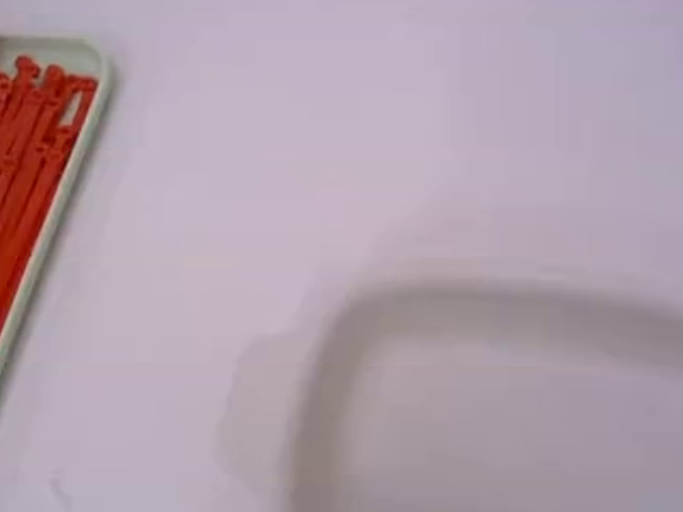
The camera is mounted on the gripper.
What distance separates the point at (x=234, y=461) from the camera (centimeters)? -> Roughly 28.5 centimeters.
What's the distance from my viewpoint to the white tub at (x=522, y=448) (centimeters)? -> The white tub at (x=522, y=448) sits about 27.4 centimeters away.
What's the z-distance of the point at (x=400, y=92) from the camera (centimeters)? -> 36.8 centimeters, roughly.
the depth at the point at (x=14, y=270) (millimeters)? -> The point at (x=14, y=270) sits about 334 millimeters away.
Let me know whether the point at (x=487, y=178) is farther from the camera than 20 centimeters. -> Yep.
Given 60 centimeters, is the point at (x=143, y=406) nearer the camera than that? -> Yep.
